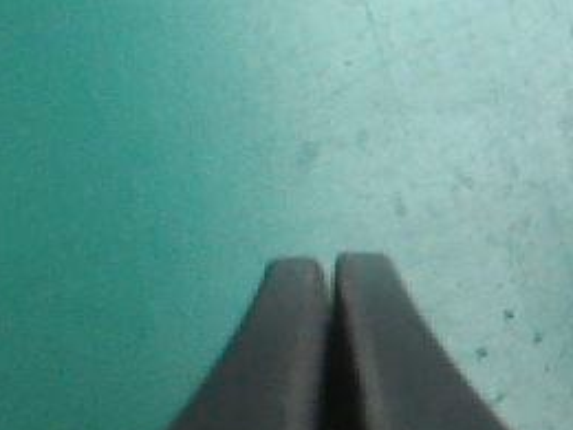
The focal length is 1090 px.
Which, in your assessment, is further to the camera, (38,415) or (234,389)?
(38,415)

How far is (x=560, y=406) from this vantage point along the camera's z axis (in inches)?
12.27

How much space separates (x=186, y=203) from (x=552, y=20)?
130mm

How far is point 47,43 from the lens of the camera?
346 mm

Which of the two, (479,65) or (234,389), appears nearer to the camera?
(234,389)

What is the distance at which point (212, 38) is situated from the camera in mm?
344

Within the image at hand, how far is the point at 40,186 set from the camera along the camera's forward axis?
33.2 cm

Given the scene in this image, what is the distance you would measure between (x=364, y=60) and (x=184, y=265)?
0.09 metres

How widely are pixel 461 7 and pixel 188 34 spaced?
8.9 cm

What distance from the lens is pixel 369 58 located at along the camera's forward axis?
341 mm

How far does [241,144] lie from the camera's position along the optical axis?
33.4 cm

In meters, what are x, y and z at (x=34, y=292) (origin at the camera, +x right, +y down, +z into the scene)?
(-0.072, 0.021, 0.324)

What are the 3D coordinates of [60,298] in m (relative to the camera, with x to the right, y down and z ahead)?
(-0.065, 0.023, 0.323)

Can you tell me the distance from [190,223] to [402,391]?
9.51 inches

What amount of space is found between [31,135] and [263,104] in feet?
0.23

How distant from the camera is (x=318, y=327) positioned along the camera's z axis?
101 millimetres

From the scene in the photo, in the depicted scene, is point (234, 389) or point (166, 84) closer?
point (234, 389)

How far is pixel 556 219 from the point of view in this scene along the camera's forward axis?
0.33 metres

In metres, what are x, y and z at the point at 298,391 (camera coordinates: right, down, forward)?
(0.001, 0.014, 0.091)

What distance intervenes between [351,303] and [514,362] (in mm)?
221

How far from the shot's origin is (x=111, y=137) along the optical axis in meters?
0.34
